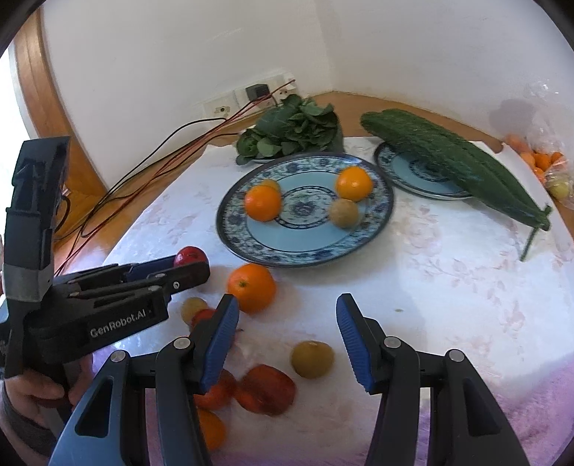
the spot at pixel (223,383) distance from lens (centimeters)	10.5
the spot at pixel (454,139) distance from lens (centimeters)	19.5
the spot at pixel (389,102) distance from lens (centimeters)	48.1
